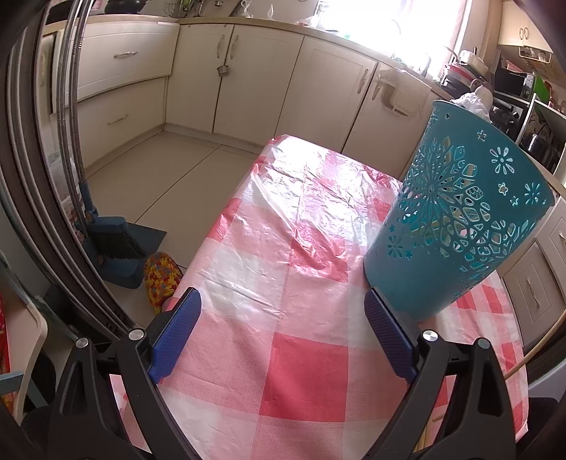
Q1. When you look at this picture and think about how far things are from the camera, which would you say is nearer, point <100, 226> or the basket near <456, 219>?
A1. the basket near <456, 219>

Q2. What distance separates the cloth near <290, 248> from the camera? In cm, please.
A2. roughly 19cm

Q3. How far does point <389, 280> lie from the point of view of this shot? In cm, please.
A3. roughly 16cm

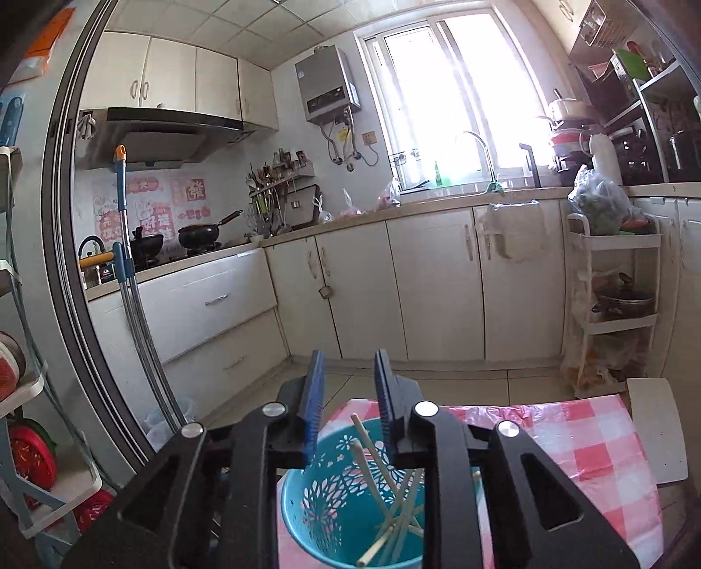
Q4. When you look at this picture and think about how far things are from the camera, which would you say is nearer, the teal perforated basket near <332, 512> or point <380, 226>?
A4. the teal perforated basket near <332, 512>

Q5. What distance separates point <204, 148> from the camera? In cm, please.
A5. roughly 140cm

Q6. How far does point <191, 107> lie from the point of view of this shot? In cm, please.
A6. roughly 108cm

